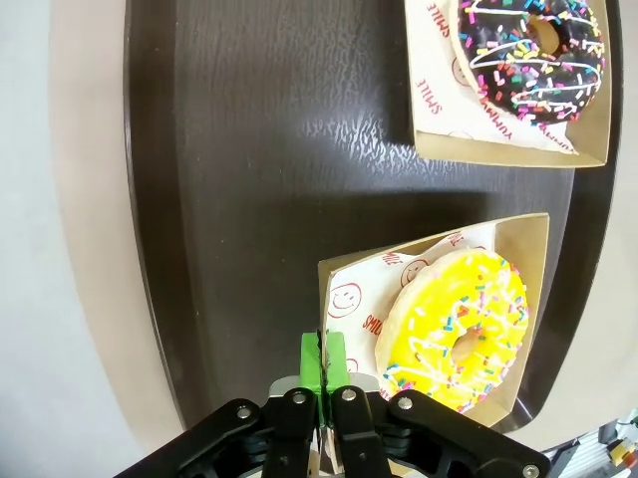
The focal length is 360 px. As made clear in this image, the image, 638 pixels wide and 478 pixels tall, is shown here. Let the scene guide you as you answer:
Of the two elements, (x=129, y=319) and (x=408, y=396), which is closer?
(x=408, y=396)

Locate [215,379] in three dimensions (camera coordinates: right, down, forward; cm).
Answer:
(-7.2, 9.6, 23.5)

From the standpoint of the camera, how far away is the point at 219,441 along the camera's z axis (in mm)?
80

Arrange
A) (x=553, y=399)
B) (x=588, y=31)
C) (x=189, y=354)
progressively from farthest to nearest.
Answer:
(x=553, y=399) > (x=189, y=354) > (x=588, y=31)

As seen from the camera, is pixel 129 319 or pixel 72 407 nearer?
pixel 129 319

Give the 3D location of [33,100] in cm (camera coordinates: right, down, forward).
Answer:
(-17.9, -9.0, 16.2)

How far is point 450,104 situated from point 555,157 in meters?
0.07

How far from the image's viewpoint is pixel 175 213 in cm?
19.1

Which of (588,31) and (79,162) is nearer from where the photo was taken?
(588,31)

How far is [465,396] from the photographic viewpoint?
16.7 centimetres

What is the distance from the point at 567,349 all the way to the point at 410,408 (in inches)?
8.35

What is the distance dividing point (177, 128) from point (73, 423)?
11.55 inches

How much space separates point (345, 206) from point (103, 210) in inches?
5.72

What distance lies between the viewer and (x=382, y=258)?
152 mm

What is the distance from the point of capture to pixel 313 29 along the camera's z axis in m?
0.16

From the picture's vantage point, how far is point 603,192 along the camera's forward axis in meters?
0.18

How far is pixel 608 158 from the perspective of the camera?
174mm

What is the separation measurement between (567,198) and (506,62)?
0.12m

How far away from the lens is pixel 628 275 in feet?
0.78

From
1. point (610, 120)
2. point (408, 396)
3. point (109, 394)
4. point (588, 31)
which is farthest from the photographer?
point (109, 394)

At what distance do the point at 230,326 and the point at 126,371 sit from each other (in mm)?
101

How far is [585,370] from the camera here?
272 millimetres

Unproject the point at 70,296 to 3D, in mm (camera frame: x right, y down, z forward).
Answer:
(-174, 37, 210)
